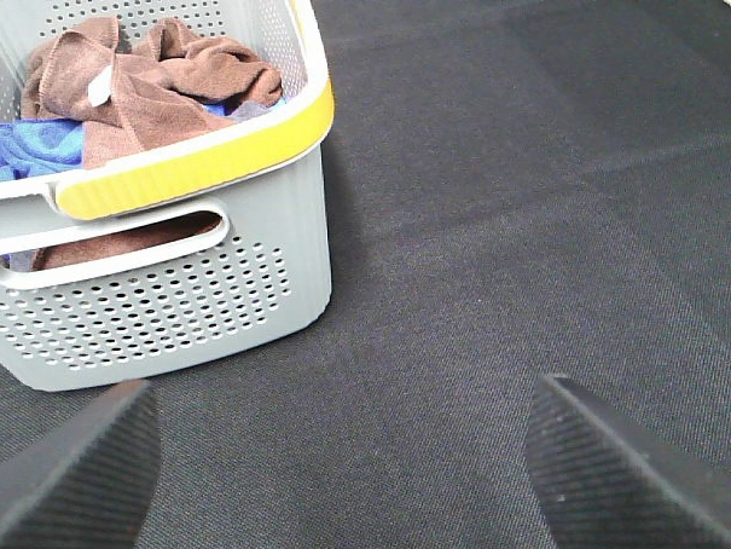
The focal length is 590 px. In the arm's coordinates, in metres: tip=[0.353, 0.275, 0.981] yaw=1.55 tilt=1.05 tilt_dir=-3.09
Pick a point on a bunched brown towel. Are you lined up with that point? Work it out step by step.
Bunched brown towel: pixel (152, 102)
Where the gripper would land if it went straight down: below the image
Gap right in the image ≈ -0.146 m
Gap up in the image ≈ 0.307 m
Image right, in the arm's axes = (cos(yaw), sin(yaw)) = (cos(1.55), sin(1.55)) = (0.021, 1.000)
Image up, in the arm's axes = (-sin(yaw), cos(yaw)) = (-1.000, 0.021)
Move = gap right * image right + gap up * image up = -0.146 * (0.021, 1.000) + 0.307 * (-1.000, 0.021) = (-0.310, -0.140) m
New position = tip + move = (0.353, 0.275) + (-0.310, -0.140) = (0.043, 0.135) m
Length of the move = sqrt((-0.310)^2 + (-0.140)^2) = 0.340 m
Lined up (within 0.02 m)? 0.340 >= 0.02, so no
